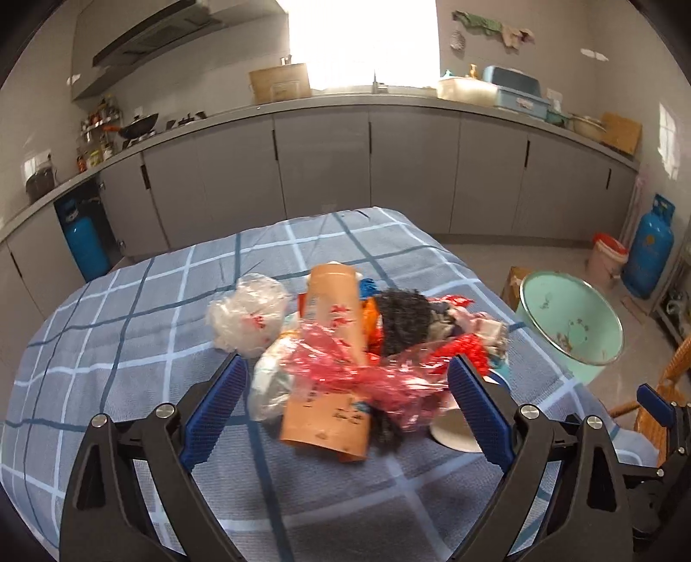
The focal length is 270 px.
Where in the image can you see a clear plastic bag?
(248,318)

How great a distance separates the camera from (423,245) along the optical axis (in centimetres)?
44.5

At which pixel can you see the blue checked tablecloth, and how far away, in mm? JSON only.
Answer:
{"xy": [130, 346], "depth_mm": 284}

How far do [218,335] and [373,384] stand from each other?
0.600ft

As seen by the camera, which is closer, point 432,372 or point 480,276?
point 432,372

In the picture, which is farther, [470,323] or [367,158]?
[367,158]

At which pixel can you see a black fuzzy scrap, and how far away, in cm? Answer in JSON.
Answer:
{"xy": [404, 318], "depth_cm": 19.6}

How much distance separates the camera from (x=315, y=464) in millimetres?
184

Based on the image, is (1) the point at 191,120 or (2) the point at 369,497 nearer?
(2) the point at 369,497

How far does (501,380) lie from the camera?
0.177 metres

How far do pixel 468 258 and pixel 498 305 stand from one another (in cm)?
107.9

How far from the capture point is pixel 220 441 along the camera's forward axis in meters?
0.195

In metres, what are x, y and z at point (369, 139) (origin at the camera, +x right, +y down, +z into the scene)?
(0.102, -0.643, 1.061)

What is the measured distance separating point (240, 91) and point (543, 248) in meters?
2.188

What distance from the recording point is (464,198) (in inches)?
47.83

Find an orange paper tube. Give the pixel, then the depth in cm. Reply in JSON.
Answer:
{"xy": [325, 420], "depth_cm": 15.8}

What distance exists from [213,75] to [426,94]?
141.0 centimetres

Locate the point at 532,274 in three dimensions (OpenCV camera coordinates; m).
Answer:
(0.320, -0.017, 0.378)

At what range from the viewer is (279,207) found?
1.266 m

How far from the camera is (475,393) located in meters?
0.082

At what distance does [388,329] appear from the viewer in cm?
19.5

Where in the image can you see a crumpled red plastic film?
(367, 376)
